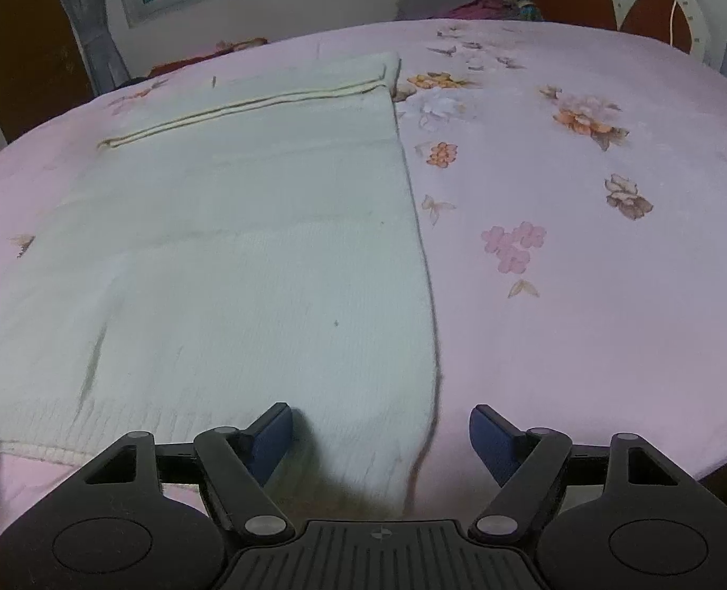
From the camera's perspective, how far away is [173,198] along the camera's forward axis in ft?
0.985

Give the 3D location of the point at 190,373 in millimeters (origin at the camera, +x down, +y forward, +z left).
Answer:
(39, 187, 89)

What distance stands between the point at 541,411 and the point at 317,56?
59.5 cm

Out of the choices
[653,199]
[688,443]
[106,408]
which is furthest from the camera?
[653,199]

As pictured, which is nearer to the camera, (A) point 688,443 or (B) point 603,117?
(A) point 688,443

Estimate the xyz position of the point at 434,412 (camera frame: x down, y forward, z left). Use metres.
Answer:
(0.051, 0.162, -0.030)

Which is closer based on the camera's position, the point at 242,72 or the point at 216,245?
the point at 216,245

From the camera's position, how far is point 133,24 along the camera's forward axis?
150.2cm

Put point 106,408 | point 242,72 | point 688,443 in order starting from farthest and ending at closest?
1. point 242,72
2. point 106,408
3. point 688,443

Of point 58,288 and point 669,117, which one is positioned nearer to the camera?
point 58,288

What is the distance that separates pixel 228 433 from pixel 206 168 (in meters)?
0.296

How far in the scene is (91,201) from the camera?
33.2 cm

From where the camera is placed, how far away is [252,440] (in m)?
0.100

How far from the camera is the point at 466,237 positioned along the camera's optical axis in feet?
0.757

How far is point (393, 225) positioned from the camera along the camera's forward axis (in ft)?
0.792

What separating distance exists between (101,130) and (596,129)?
2.264 feet

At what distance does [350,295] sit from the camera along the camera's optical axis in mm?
209

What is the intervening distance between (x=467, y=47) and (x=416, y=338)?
22.07 inches

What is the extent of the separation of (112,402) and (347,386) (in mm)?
133

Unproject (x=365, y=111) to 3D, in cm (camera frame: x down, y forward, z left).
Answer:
(-18.2, 36.0, -0.1)

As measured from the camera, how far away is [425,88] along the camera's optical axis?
0.405m

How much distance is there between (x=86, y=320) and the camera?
0.724 ft

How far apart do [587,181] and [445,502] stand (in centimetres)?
25.5
